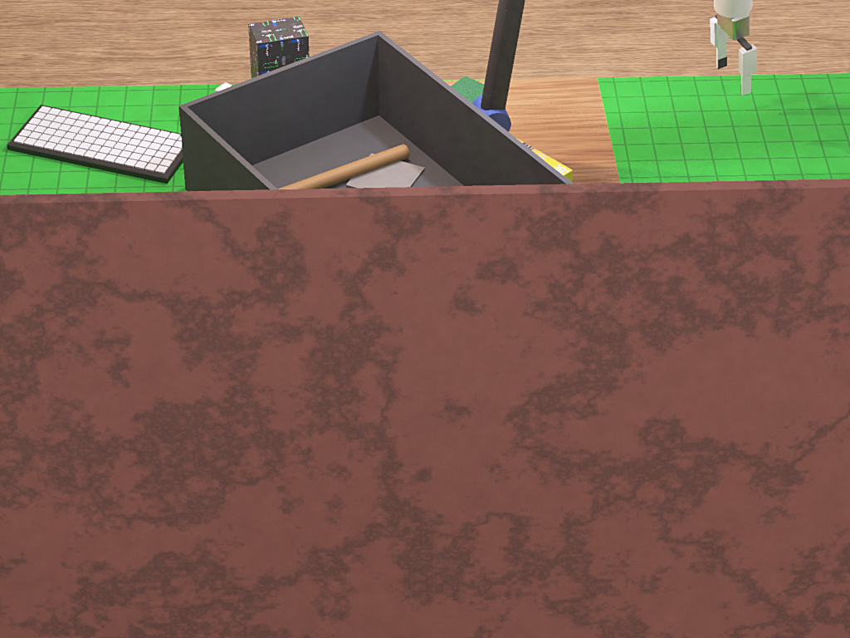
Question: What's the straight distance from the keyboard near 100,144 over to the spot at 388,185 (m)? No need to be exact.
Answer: Around 0.5 m

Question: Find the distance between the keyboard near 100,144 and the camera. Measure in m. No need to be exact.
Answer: Around 3.9 m

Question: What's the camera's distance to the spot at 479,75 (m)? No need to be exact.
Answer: Around 5.2 m

